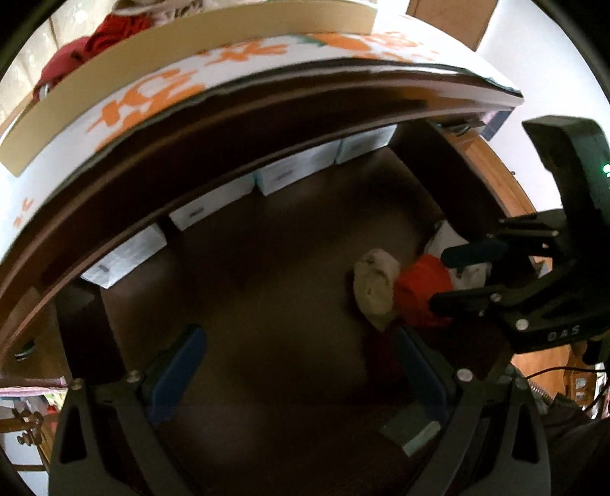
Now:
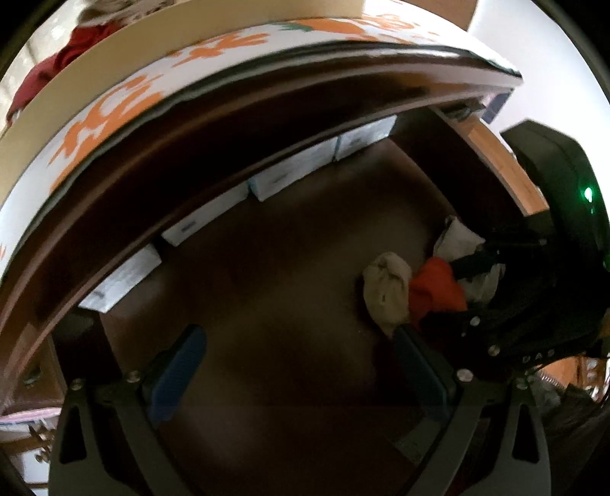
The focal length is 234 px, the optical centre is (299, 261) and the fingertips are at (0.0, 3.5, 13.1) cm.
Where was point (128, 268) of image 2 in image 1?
[135, 246]
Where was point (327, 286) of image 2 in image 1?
[320, 279]
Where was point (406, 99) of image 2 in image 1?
[407, 110]
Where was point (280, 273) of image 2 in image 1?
[277, 264]
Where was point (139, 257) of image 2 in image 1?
[146, 236]
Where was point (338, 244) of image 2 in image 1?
[334, 241]
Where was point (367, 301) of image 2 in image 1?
[356, 294]
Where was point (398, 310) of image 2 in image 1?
[382, 303]
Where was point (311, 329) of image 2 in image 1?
[303, 318]
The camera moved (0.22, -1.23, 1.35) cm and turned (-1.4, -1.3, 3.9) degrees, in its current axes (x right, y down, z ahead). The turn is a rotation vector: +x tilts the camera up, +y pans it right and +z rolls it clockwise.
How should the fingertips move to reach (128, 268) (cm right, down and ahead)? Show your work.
Same point in image 1: (135, 246)
Lens distortion: too large to triangulate
Depth ≈ 16.7 cm
Right of the camera ≈ -15.1 cm
Down from the camera ≈ 0.6 cm
Offset = (right, down, depth) − fingertips = (-15.1, 0.6, 16.7) − (0.0, 3.5, 13.1) = (-15.1, -2.9, 3.6) cm
Between the fingers? no
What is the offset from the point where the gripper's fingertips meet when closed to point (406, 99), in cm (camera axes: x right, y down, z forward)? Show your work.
Same point in image 1: (407, 110)
Lens distortion: too large to triangulate
Depth ≈ 12.0 cm
Right of the camera ≈ 7.4 cm
Down from the camera ≈ -11.2 cm
Offset = (right, down, depth) − fingertips = (7.4, -11.2, 12.0) − (0.0, 3.5, 13.1) = (7.4, -14.7, -1.1) cm
Between the fingers? no
